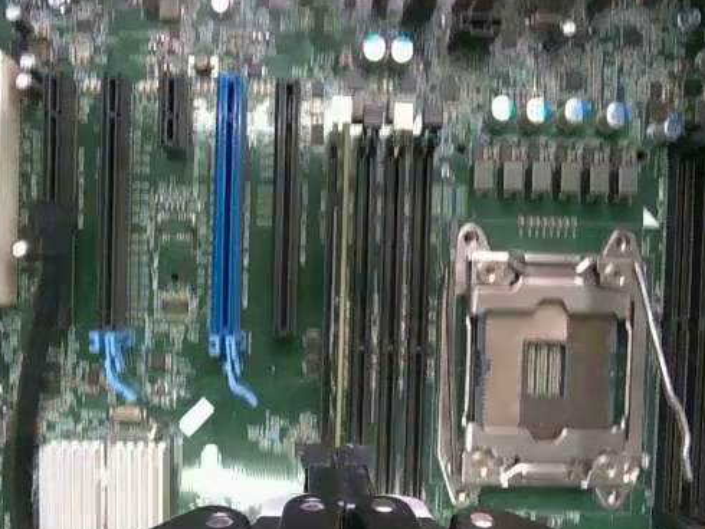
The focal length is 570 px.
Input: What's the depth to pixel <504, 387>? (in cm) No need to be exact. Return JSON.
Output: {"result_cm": 21}
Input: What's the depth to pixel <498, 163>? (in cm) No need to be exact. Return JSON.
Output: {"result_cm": 21}
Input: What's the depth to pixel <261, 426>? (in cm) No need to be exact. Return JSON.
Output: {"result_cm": 20}
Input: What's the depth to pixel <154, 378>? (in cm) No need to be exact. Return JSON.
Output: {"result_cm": 20}
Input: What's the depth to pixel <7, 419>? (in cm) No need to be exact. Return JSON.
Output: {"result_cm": 19}
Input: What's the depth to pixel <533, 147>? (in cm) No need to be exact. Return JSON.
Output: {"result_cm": 21}
